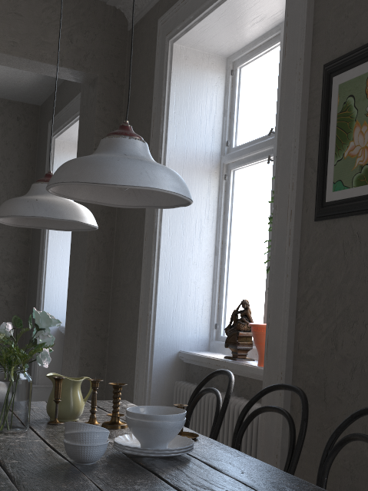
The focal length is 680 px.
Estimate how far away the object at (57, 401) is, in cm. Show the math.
Edge pixels: (55, 374), (55, 424)
Real size ≈ 18.2 cm
Apparent size = 424 − 374 = 50 px
Distance from the camera = focal length × real size / apparent size = 680 × 18.2 / 50 = 247.5 cm
